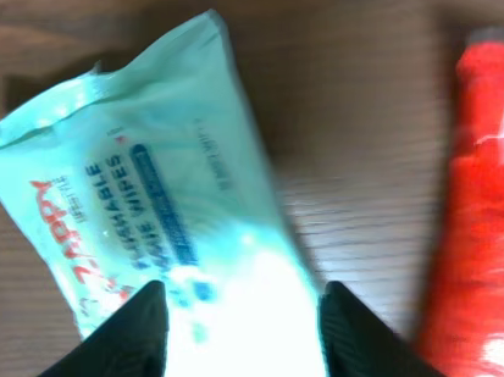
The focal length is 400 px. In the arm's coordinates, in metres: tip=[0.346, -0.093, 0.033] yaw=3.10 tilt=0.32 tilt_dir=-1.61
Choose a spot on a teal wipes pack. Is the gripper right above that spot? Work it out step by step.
Teal wipes pack: pixel (123, 167)
Going straight down, the gripper lands at: (236, 272)
Gap right in the image ≈ -0.030 m
Gap up in the image ≈ 0.031 m
Image right, in the arm's axes = (cos(yaw), sin(yaw)) = (cos(3.10), sin(3.10)) = (-0.999, 0.042)
Image up, in the arm's axes = (-sin(yaw), cos(yaw)) = (-0.042, -0.999)
Move = gap right * image right + gap up * image up = -0.030 * (-0.999, 0.042) + 0.031 * (-0.042, -0.999) = (0.029, -0.032) m
New position = tip + move = (0.346, -0.093) + (0.029, -0.032) = (0.375, -0.125) m
Length of the move = sqrt(0.029^2 + (-0.032)^2) = 0.043 m
Lined up (within 0.02 m)? 0.043 >= 0.02, so no
